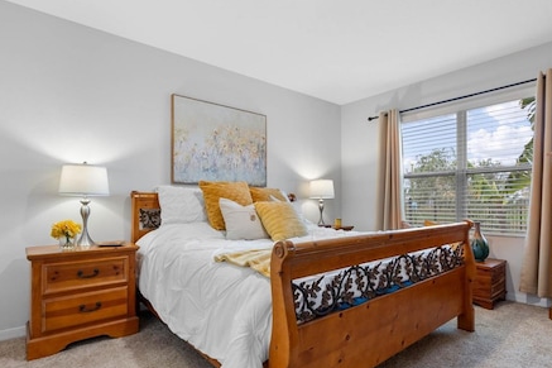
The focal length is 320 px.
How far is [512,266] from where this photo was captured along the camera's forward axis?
10.5 feet

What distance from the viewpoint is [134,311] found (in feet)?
7.83

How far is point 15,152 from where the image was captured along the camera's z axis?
2.44 m

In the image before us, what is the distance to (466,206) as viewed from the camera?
11.8ft

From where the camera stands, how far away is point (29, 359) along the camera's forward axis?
1965 millimetres

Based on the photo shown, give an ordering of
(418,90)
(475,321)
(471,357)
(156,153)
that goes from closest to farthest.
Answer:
(471,357), (475,321), (156,153), (418,90)

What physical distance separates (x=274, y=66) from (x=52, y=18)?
6.44 ft

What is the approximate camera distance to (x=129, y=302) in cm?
236

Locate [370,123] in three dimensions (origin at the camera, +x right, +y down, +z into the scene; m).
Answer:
(1.30, -0.82, 4.50)

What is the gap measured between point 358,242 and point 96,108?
8.15 feet

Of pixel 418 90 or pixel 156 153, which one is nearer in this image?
pixel 156 153

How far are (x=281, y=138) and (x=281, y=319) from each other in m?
3.11

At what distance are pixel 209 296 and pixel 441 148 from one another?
3379 millimetres

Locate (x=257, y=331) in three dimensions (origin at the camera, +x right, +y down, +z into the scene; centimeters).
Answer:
(-7, 57, 121)

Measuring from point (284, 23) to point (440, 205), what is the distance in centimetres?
268

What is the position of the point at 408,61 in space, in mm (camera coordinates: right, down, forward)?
(1380, -1261, 3447)

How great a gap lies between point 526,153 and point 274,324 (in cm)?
330

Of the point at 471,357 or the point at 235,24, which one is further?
the point at 235,24

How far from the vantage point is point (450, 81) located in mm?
3723

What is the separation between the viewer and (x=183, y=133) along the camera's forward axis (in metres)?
3.23

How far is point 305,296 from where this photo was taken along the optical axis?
4.15 feet

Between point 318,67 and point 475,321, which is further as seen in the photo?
point 318,67

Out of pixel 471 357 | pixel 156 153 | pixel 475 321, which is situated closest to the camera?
pixel 471 357
